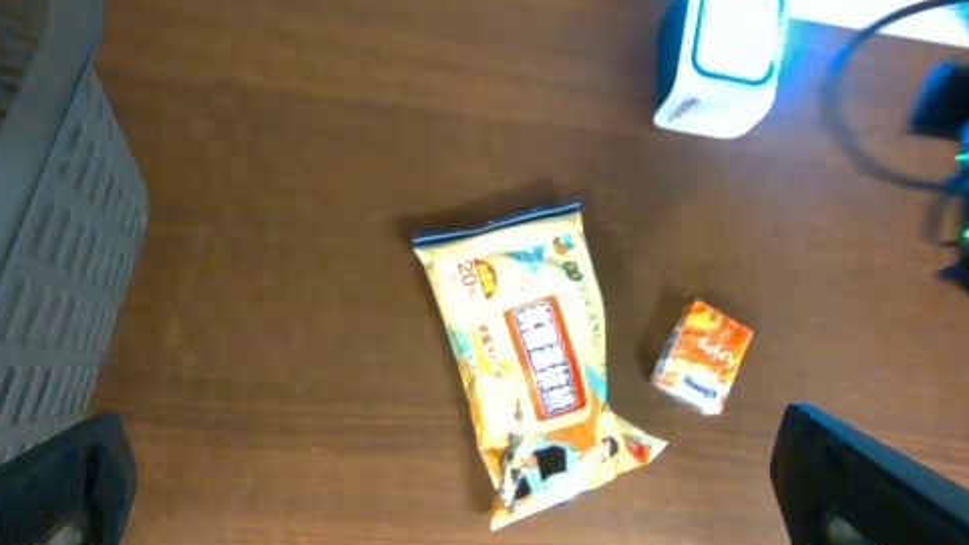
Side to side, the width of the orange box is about 57mm.
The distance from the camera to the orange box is 513mm.
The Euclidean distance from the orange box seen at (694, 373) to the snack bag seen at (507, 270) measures 170mm.
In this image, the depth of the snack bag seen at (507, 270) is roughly 498mm.
